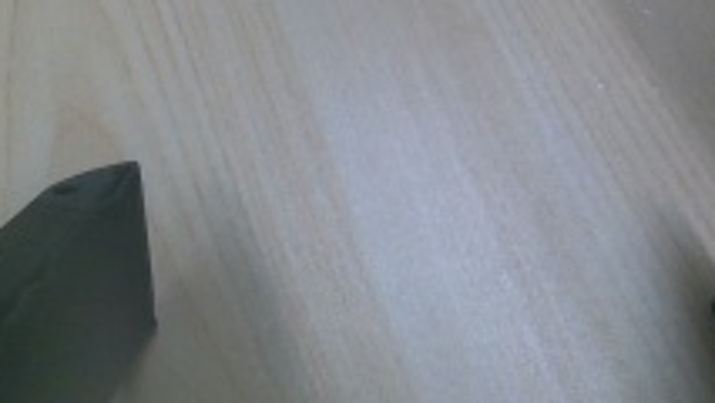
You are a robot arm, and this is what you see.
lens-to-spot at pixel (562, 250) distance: 4.2 inches
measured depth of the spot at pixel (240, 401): 3.9 inches
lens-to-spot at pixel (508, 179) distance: 4.4 inches
